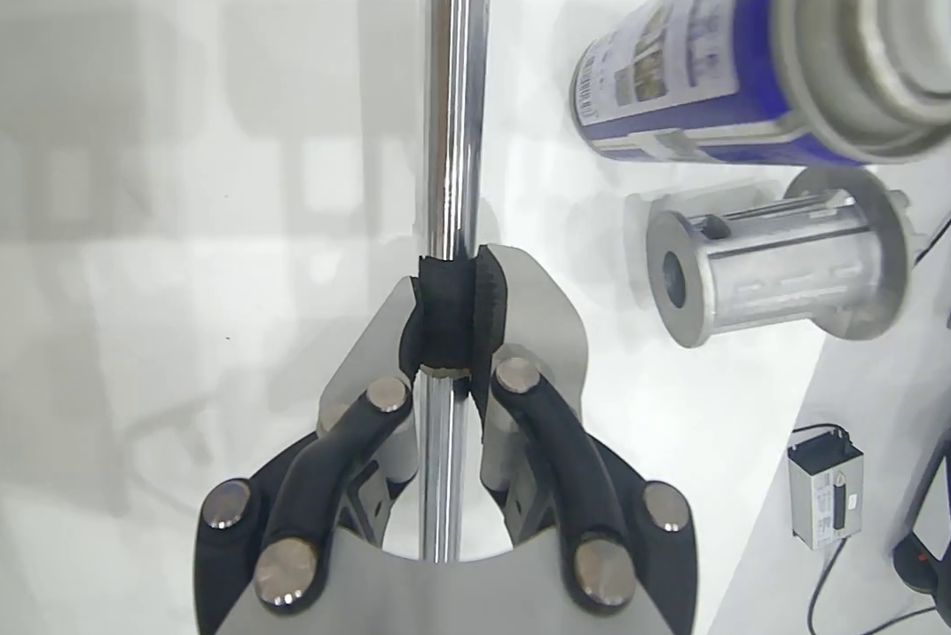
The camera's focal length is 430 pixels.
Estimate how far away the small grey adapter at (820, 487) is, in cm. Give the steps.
True size ≈ 15.2 cm
Edge pixels: (789, 487), (863, 487)
Apparent size = 863 - 789 = 74 px
Distance = focal length * true size / apparent size = 430 * 15.2 / 74 = 88.3 cm
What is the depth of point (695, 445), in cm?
19.7
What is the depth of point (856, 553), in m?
0.970
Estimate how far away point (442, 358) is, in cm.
11.4
